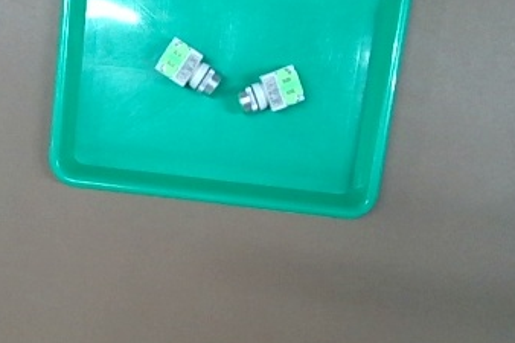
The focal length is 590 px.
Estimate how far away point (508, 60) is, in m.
0.60
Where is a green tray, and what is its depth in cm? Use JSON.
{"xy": [262, 11], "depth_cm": 59.8}
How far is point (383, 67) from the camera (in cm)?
58.7
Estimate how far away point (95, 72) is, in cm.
61.4
